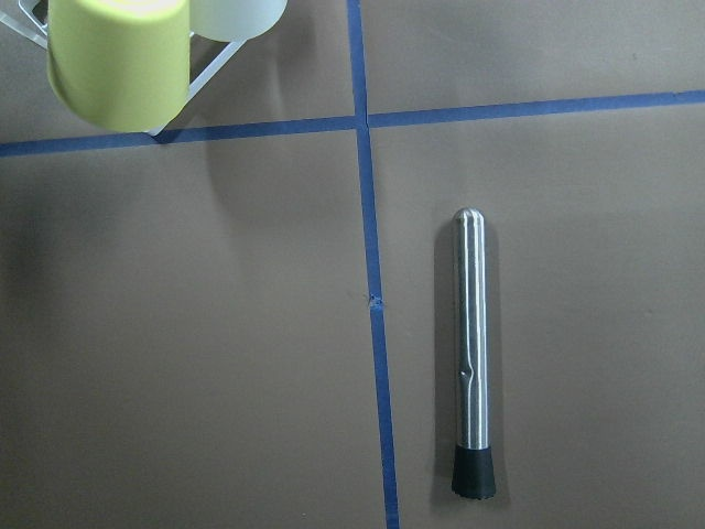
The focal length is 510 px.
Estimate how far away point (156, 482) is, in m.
0.389
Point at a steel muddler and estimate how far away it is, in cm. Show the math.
Location: (470, 353)
Opposite edges: (473, 209), (473, 498)
Size in pixels = 498 - 209 = 289 px
Physical size ≈ 21.0 cm
Depth = focal length * physical size / size in pixels = 510 * 21.0 / 289 = 37.1 cm
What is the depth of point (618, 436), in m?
0.392
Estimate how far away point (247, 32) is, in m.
0.289
